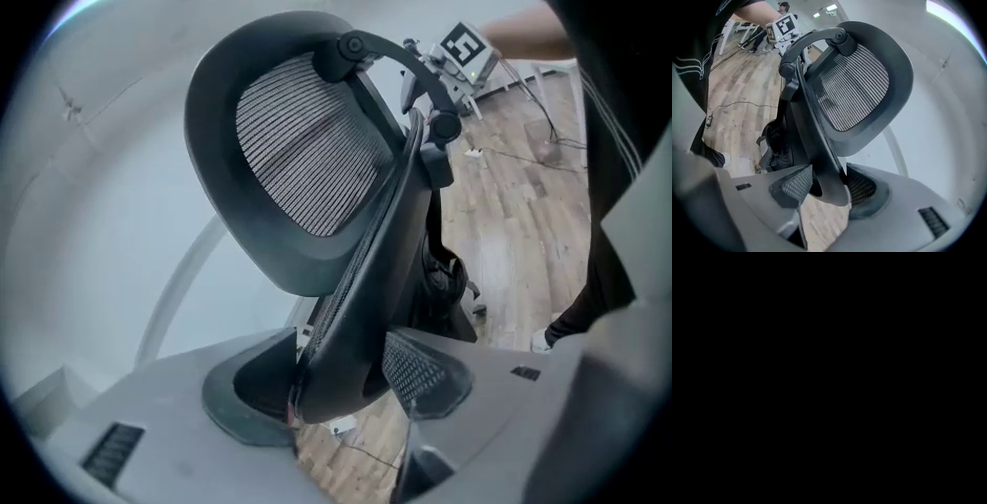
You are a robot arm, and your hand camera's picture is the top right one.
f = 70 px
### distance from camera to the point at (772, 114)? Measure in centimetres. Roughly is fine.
Around 104 centimetres.

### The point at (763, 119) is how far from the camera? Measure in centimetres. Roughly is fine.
About 90 centimetres.

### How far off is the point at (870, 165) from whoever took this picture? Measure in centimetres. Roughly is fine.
Approximately 130 centimetres.

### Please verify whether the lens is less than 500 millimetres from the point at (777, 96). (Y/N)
N

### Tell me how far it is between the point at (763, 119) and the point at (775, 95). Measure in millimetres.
Just about 617 millimetres.

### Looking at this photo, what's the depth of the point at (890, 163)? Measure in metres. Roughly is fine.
The depth is 1.09 metres.

